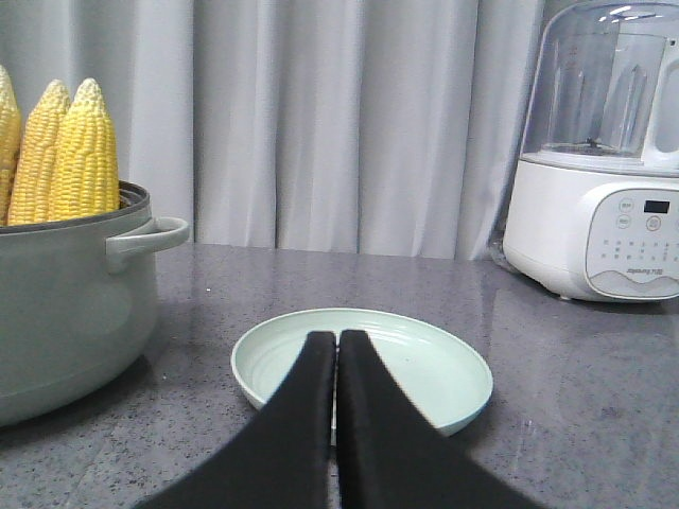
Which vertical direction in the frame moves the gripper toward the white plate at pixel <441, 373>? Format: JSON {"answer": "down"}
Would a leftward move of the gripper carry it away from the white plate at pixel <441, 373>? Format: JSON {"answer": true}
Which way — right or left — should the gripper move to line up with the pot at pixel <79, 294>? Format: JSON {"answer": "left"}
